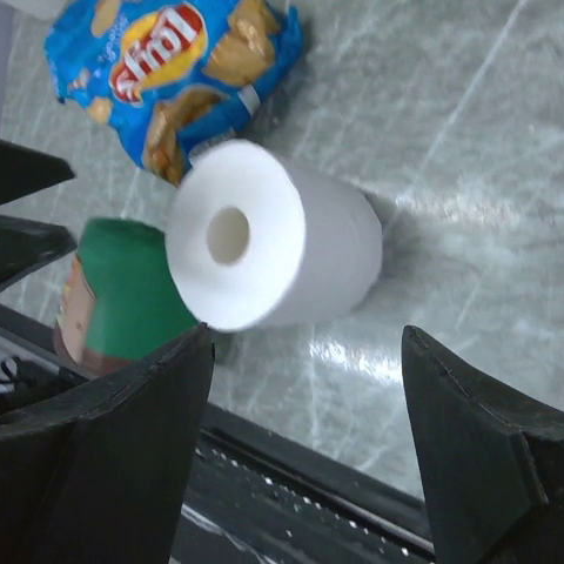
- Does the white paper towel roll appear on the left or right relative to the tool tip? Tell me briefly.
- Easy: left.
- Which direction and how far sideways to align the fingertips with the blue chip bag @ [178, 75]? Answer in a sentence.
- That's 11.2 cm to the left.
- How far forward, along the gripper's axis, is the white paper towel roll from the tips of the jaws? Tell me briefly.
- About 9.9 cm along the axis.
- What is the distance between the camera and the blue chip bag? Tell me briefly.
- 36.7 cm, roughly.
